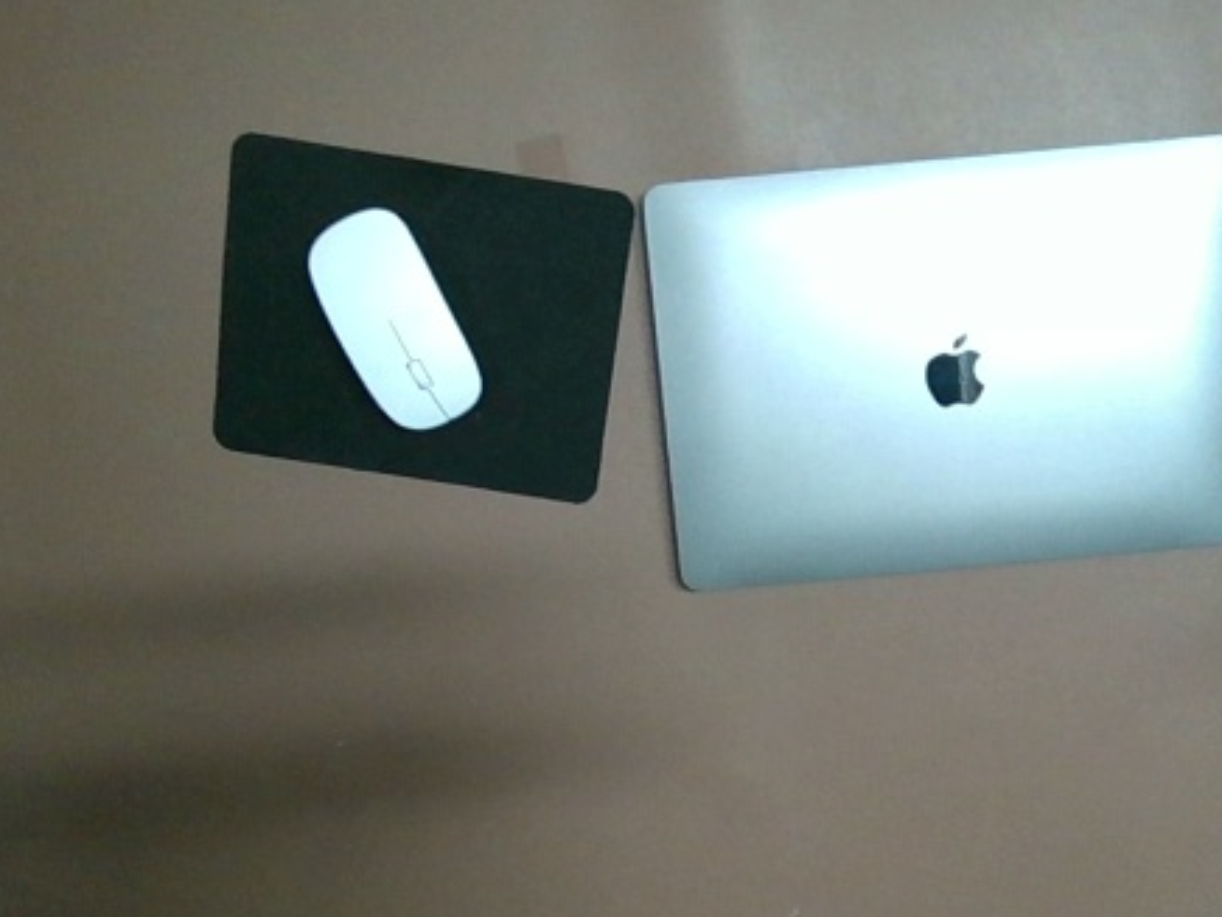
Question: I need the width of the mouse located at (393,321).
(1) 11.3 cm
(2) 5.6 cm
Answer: (2) 5.6 cm

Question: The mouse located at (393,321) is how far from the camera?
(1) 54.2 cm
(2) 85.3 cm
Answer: (1) 54.2 cm

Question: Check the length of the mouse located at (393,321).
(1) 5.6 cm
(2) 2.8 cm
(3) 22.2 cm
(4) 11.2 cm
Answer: (4) 11.2 cm

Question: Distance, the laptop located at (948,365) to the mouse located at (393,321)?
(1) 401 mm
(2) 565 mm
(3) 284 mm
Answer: (3) 284 mm

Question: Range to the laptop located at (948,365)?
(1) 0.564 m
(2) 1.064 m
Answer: (1) 0.564 m

